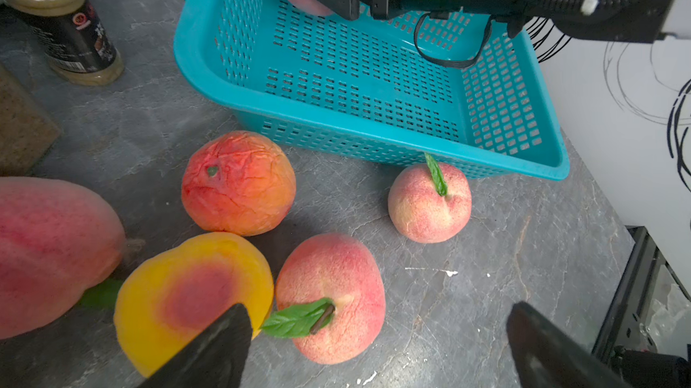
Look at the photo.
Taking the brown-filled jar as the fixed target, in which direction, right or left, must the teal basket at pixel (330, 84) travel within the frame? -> left
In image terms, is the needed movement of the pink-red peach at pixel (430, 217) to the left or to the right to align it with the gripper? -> left
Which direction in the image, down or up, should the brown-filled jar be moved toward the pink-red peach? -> down
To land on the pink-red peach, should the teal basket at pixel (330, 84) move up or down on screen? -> down
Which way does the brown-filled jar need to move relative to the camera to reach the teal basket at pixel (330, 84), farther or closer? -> farther
